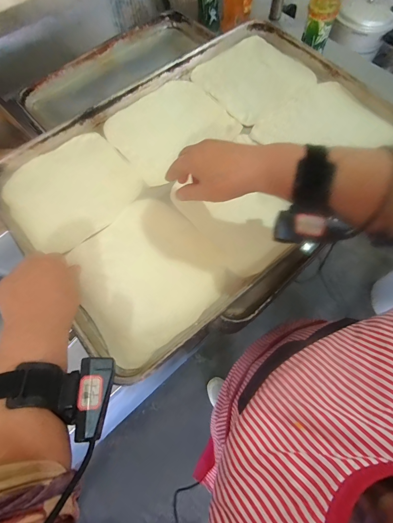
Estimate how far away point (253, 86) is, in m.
0.520
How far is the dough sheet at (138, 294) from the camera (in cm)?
38.5
